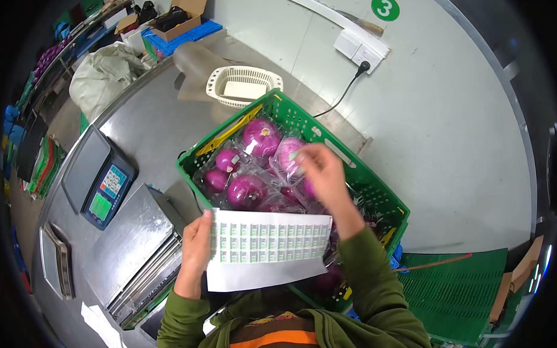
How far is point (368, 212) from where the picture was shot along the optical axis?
0.546 metres

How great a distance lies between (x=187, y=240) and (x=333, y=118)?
2.656 feet

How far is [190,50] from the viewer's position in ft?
2.362

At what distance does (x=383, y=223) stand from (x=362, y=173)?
202 mm

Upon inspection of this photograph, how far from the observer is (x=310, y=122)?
559 mm

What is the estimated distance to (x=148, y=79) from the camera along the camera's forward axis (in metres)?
0.711

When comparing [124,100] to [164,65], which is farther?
[164,65]

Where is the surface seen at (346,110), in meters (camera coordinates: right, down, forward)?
(0.327, -0.303, 0.807)

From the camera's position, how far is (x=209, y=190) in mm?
517

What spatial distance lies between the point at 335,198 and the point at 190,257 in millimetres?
289

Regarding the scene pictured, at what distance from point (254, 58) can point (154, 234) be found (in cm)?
93.2

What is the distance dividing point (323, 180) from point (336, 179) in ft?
0.077

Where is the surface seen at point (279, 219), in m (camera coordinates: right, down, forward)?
(0.001, 0.095, 0.376)

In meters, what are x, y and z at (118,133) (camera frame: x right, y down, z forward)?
(-0.766, -0.188, 0.615)

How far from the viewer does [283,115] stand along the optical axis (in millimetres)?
639

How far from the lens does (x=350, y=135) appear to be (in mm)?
844

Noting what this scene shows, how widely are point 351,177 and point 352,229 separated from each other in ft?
0.999

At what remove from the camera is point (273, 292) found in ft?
1.519

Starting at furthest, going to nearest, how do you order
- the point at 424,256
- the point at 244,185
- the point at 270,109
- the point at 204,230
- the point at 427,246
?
the point at 424,256, the point at 427,246, the point at 270,109, the point at 244,185, the point at 204,230

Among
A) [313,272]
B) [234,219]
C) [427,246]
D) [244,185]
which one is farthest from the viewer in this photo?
[427,246]

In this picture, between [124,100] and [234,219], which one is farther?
[124,100]

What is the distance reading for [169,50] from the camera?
2.429 ft

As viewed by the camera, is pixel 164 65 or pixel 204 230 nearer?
pixel 204 230
